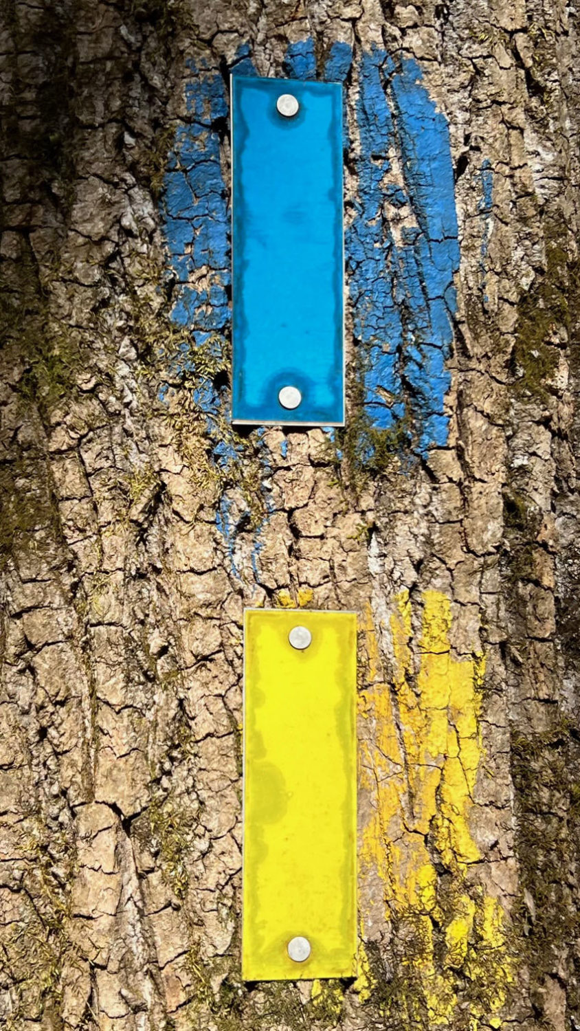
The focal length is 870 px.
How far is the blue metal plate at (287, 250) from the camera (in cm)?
38.0
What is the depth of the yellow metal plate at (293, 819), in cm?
36.7
